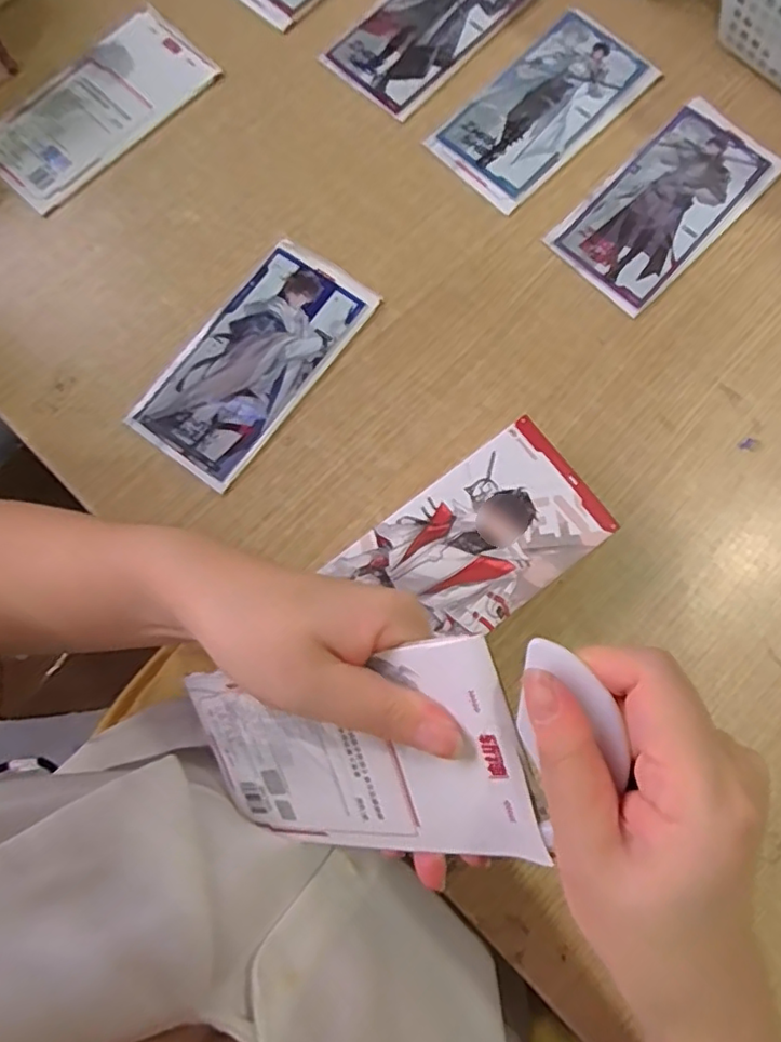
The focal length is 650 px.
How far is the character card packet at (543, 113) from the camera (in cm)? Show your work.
Opposite edges: (466, 183), (622, 41)
True span ≈ 15.0 cm
Span in pixels = sqrt((622 - 466)^2 + (183 - 41)^2) = 211 px
Depth = focal length * true span / span in pixels = 650 * 15.0 / 211 = 46.2 cm
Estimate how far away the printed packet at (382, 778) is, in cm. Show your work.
Opposite edges: (186, 680), (550, 866)
True span ≈ 16.1 cm
Span in pixels = sqrt((550 - 186)^2 + (866 - 680)^2) = 409 px
Depth = focal length * true span / span in pixels = 650 * 16.1 / 409 = 25.6 cm
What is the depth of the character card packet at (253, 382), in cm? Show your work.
Opposite edges: (333, 264), (172, 459)
True span ≈ 16.3 cm
Span in pixels = sqrt((333 - 172)^2 + (459 - 264)^2) = 253 px
Depth = focal length * true span / span in pixels = 650 * 16.3 / 253 = 41.9 cm
